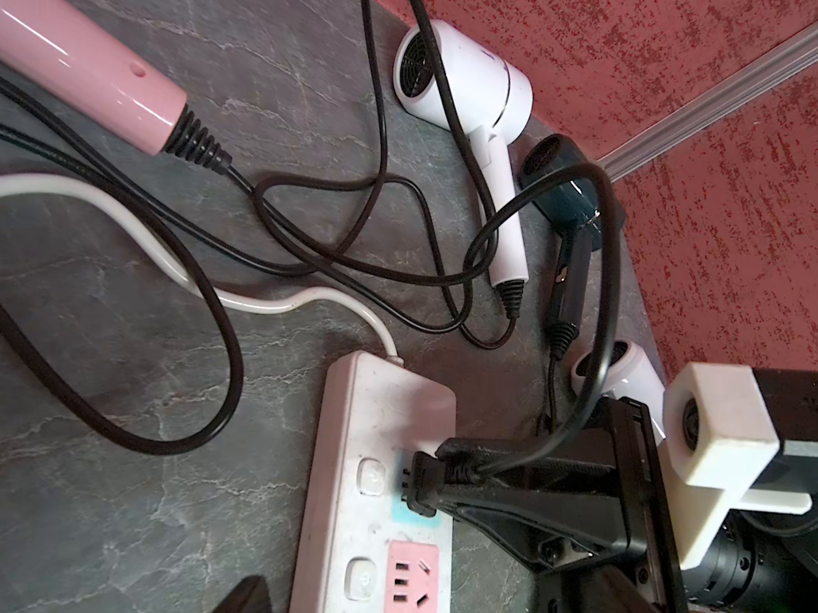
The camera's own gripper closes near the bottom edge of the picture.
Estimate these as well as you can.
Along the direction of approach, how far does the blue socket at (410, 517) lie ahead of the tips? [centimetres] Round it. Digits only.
10
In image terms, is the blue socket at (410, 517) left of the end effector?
Yes
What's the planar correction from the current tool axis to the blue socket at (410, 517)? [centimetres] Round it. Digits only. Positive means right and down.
(-1, 9)
